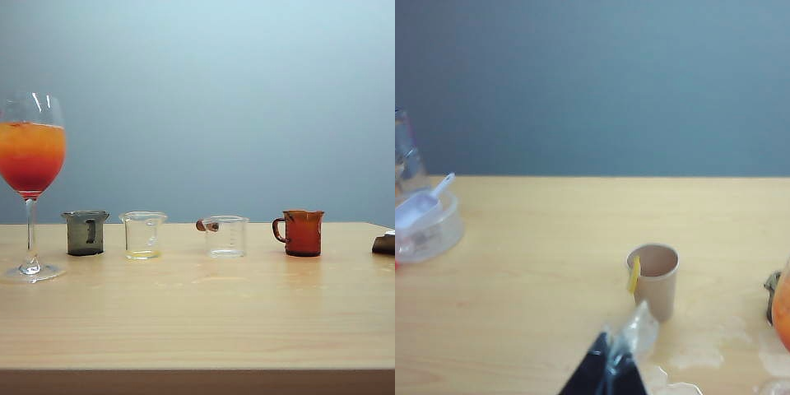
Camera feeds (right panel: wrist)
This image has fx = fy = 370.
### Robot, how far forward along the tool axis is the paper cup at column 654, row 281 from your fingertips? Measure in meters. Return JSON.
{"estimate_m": 0.299}

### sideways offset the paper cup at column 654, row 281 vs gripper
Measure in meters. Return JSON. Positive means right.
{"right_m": 0.016}

